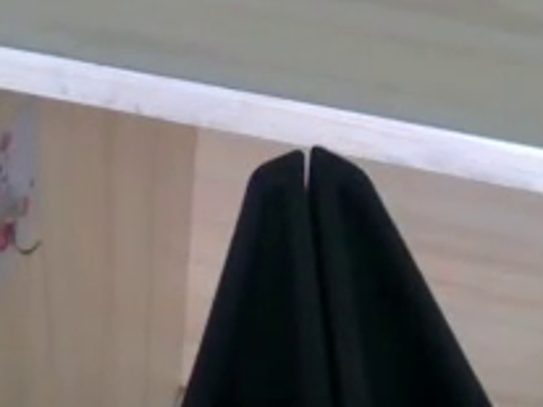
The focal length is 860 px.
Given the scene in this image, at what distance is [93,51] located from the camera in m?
0.298

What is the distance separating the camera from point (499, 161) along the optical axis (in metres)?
0.277

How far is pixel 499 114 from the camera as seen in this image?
30.2cm

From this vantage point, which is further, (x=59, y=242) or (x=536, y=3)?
(x=59, y=242)

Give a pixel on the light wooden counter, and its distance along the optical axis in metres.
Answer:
[510, 145], 0.282 metres

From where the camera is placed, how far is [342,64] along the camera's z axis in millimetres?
318

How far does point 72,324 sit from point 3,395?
11.3 centimetres

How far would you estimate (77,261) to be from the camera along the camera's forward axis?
0.576m

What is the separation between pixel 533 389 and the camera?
3.451 ft

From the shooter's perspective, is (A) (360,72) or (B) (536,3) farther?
(B) (536,3)

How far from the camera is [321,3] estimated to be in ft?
1.220

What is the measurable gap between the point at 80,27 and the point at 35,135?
16.0 centimetres

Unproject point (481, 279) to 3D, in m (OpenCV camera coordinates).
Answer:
(0.236, 0.087, 0.963)

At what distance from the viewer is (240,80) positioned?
0.962 ft

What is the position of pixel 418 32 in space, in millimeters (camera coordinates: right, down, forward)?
(61, -71, 358)

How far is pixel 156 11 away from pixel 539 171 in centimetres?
16.0

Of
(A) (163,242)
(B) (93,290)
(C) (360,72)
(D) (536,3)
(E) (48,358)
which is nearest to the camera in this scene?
(C) (360,72)

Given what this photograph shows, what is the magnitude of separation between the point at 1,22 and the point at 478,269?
73.5 centimetres
